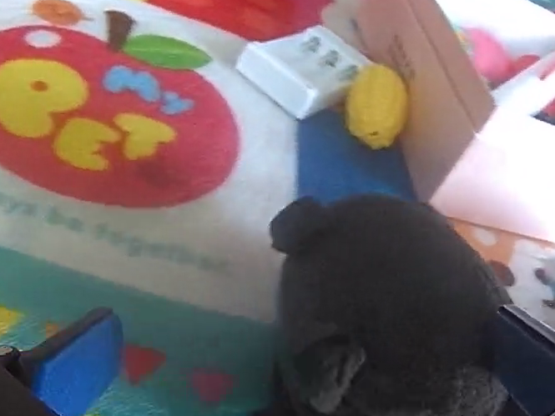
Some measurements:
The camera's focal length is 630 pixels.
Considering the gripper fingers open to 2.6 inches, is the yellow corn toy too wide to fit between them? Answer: No
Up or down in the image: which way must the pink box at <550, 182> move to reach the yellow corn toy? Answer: up
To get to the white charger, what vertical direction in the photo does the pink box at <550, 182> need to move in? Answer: up
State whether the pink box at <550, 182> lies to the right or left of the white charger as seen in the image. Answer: right
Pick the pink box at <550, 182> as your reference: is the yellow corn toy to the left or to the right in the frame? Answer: left
